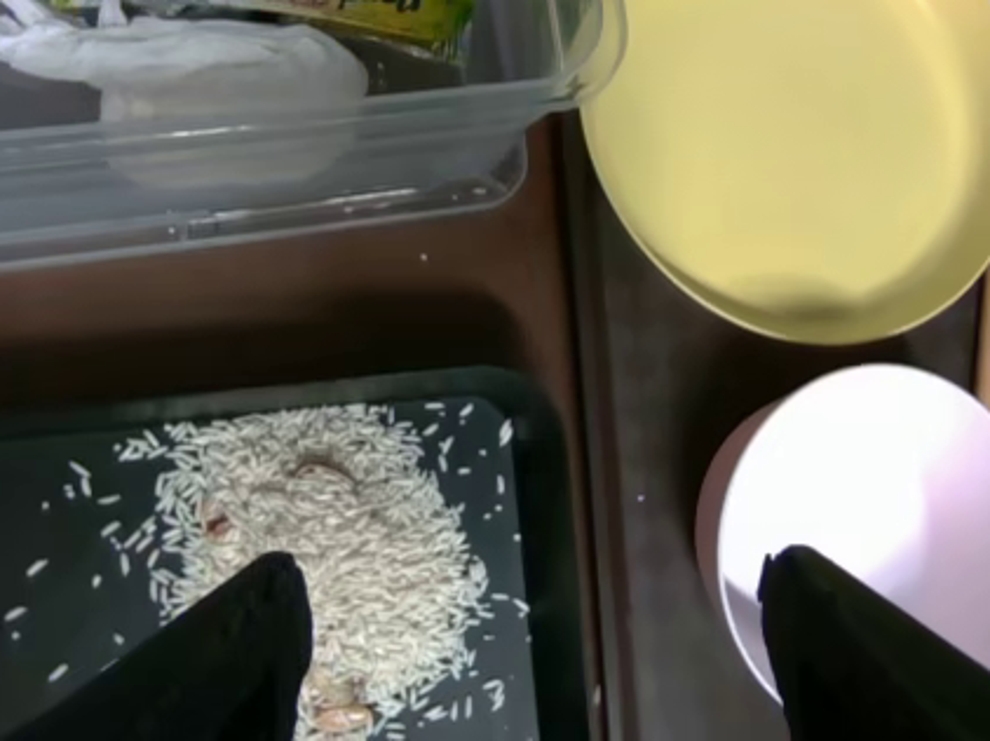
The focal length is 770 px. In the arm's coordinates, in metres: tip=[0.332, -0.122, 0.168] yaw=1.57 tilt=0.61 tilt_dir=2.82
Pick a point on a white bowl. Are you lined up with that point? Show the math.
White bowl: pixel (869, 472)
Spot straight below the gripper: (417, 476)
Offset right in the picture ~ 0.170 m
Offset up in the picture ~ 0.000 m
Picture right, in the arm's axes = (cos(yaw), sin(yaw)) = (cos(1.57), sin(1.57)) = (0.001, 1.000)
Picture up, in the arm's axes = (-sin(yaw), cos(yaw)) = (-1.000, 0.001)
Move = offset right * picture right + offset up * picture up = 0.170 * (0.001, 1.000) + 0.000 * (-1.000, 0.001) = (0.000, 0.170) m
Goal = tip + move = (0.332, -0.122) + (0.000, 0.170) = (0.332, 0.048) m
Distance to move = sqrt(0.000**2 + 0.170**2) = 0.170 m
Lined up (within 0.02 m)? 0.170 >= 0.02, so no
